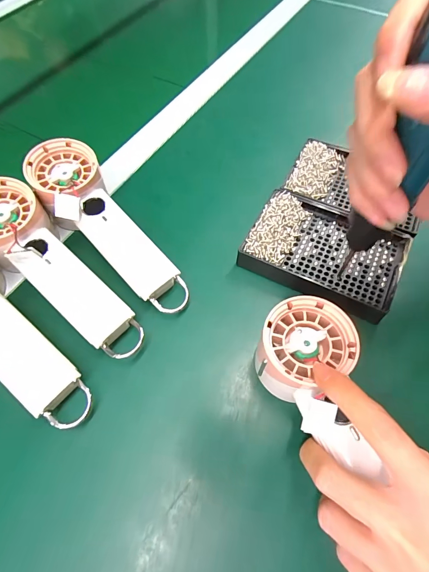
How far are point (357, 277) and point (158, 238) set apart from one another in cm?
18.5

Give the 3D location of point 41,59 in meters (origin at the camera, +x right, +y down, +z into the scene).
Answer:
(-0.564, -0.739, 1.068)

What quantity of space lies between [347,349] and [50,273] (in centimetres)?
23.8

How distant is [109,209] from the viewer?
11.82 inches

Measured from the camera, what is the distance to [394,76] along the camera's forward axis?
0.129 m

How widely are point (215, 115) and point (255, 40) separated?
8.18 inches

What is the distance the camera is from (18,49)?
1108 mm

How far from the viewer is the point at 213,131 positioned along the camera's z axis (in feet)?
1.434

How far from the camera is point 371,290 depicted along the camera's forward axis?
280 mm

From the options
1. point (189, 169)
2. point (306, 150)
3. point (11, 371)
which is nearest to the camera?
point (11, 371)

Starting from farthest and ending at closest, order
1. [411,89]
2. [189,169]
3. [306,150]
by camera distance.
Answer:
[189,169], [306,150], [411,89]

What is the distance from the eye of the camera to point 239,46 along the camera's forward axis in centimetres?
51.8

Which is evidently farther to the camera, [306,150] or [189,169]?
[189,169]

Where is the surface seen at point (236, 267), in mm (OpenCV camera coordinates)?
(21, -17, 310)

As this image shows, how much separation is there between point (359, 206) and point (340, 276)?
0.365 ft

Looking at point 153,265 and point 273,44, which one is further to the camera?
point 273,44

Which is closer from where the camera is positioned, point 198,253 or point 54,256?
point 54,256

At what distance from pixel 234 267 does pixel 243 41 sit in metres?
0.431

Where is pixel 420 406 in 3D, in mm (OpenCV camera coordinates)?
(157, 92, 245)

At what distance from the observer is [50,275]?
0.888 feet

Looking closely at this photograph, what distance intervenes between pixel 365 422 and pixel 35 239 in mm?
278

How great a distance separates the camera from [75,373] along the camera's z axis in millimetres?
245

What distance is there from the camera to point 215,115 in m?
0.447
